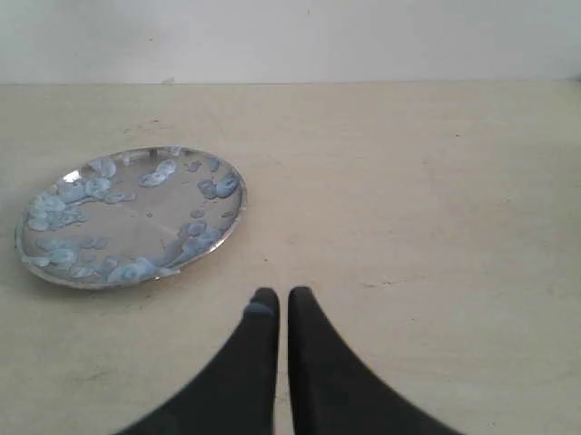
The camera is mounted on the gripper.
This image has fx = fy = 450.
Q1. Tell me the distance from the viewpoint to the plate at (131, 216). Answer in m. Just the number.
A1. 0.424

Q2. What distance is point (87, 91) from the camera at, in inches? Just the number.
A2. 26.9

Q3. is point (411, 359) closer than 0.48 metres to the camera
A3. Yes.

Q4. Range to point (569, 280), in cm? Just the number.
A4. 34.6

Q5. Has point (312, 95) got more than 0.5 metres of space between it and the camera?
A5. Yes.

